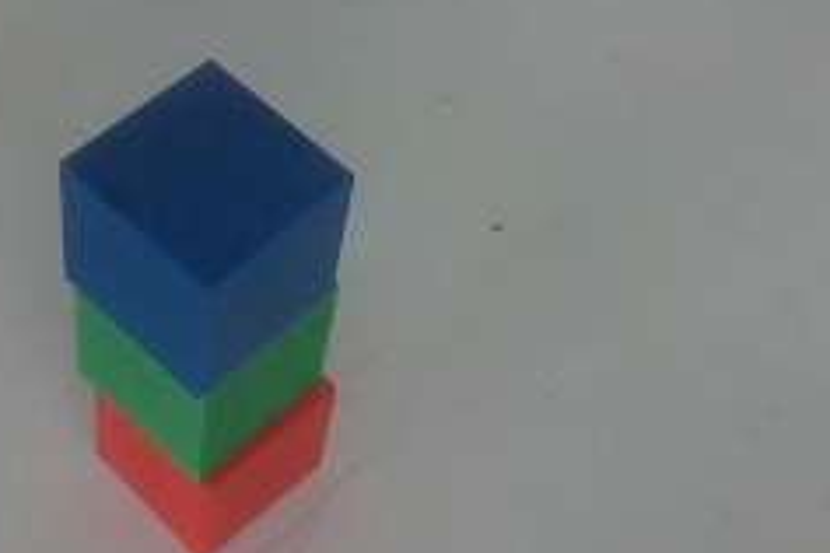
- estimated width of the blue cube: 6.7 centimeters
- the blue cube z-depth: 37.8 centimeters
